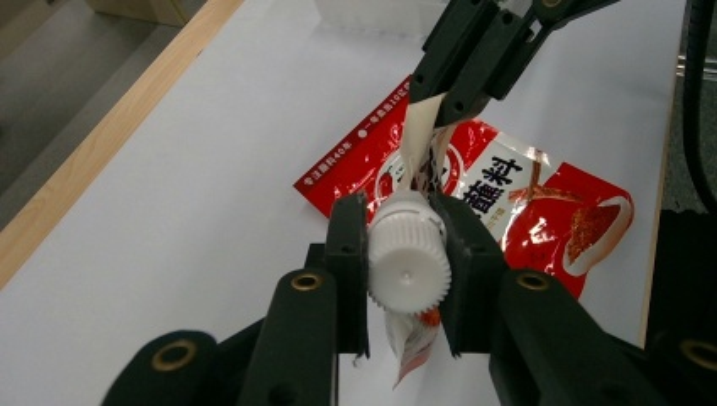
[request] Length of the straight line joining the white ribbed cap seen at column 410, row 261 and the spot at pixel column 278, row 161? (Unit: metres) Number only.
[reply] 0.29
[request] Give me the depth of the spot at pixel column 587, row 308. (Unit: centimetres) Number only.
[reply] 25
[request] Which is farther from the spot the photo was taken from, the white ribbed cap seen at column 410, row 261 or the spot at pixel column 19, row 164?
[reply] spot at pixel column 19, row 164
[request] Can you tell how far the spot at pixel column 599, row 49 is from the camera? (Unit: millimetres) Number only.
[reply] 352
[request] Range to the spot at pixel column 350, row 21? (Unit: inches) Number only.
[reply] 16
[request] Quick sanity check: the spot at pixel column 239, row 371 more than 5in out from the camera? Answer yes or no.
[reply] no
